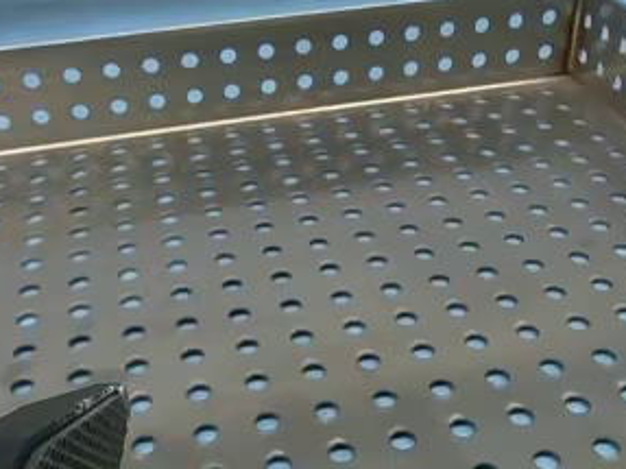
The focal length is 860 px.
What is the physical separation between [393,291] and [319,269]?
2.5 cm

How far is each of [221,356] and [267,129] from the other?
0.471ft

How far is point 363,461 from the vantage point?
21.3 cm

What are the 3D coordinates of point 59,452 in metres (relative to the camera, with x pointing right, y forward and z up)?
(-0.024, 0.079, -0.020)

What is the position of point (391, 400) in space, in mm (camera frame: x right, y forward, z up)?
(22, 235, -46)

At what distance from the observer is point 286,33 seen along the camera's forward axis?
370mm

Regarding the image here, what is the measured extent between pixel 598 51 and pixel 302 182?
0.151 metres

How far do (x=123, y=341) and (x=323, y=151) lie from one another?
0.129m

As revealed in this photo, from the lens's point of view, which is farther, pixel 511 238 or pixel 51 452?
pixel 511 238

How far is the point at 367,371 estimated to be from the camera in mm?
242

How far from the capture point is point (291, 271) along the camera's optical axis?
28.0 cm

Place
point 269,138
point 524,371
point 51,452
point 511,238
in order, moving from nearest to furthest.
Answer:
point 51,452, point 524,371, point 511,238, point 269,138

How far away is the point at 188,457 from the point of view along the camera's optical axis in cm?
21.7

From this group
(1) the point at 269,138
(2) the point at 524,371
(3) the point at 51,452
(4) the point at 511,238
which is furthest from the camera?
(1) the point at 269,138

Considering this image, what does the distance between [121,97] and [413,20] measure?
0.423ft

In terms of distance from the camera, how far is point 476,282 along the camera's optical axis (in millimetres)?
273

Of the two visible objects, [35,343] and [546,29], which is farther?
[546,29]

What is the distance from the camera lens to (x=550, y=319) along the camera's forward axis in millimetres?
256

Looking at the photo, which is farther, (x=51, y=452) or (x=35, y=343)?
(x=35, y=343)

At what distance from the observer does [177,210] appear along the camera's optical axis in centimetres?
31.7

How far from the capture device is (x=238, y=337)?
25.4cm

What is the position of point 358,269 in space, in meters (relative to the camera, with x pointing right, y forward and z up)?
(0.015, 0.281, -0.012)

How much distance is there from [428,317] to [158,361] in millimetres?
82
